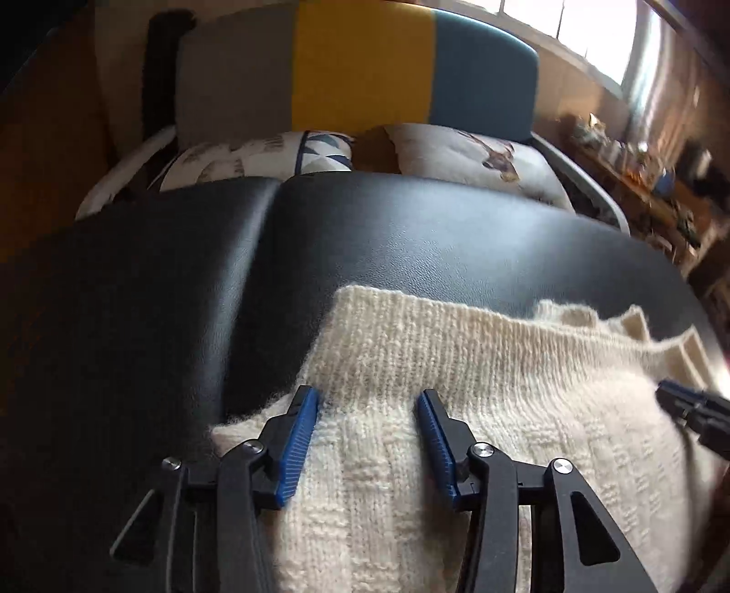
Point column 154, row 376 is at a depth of 13.6 cm.
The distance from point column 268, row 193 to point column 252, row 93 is 59.9 cm.
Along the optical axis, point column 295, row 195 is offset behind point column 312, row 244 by 4.0 cm.
